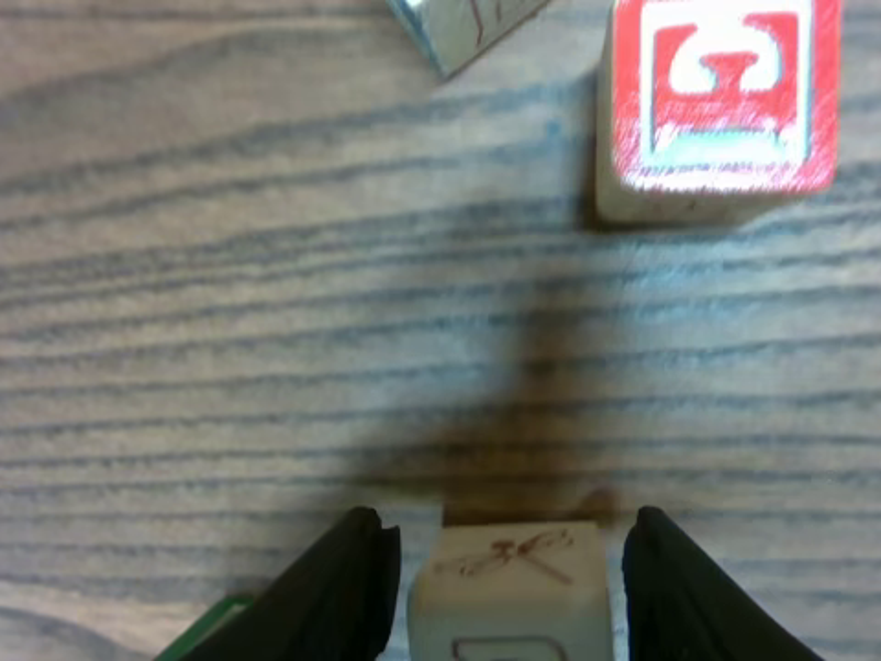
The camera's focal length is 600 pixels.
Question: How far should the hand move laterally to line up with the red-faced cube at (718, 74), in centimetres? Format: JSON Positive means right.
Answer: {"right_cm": 3.2}

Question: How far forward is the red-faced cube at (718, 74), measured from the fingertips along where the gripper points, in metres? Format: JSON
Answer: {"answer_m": 0.017}

